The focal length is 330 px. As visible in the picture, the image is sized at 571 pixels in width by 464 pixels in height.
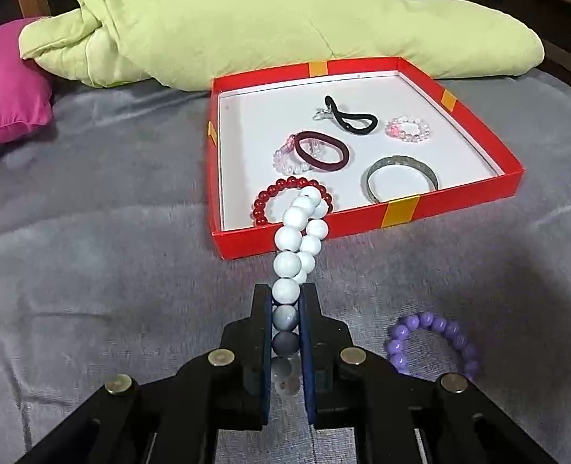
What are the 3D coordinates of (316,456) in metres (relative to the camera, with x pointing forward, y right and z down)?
(0.146, 0.017, 0.120)

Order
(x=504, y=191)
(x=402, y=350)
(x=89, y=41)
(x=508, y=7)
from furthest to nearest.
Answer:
(x=508, y=7), (x=89, y=41), (x=504, y=191), (x=402, y=350)

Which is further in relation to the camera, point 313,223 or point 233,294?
point 233,294

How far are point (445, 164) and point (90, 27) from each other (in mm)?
485

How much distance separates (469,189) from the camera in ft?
0.74

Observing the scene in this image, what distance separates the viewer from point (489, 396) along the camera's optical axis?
5.92 inches

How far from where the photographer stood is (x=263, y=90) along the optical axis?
39.8cm

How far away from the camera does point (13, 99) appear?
335 mm

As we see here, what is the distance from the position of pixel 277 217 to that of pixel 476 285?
0.16m

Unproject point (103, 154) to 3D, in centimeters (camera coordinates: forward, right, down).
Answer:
(35.6, -22.6, -9.2)

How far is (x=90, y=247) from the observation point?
0.25m

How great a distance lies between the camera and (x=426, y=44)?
379 mm

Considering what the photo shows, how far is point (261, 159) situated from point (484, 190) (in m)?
0.20

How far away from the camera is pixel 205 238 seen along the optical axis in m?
0.25

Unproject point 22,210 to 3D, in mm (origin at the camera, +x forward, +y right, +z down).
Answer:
(297, -309, -19)

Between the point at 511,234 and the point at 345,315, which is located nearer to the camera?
the point at 345,315

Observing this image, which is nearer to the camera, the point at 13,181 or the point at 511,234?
the point at 511,234

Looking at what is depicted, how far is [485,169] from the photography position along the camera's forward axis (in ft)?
0.88

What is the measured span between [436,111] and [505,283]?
0.748ft

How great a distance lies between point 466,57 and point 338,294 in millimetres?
419

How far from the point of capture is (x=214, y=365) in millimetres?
79

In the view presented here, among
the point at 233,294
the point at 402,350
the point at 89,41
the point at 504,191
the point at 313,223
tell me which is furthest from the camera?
the point at 89,41

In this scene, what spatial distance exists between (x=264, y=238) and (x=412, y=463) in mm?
186
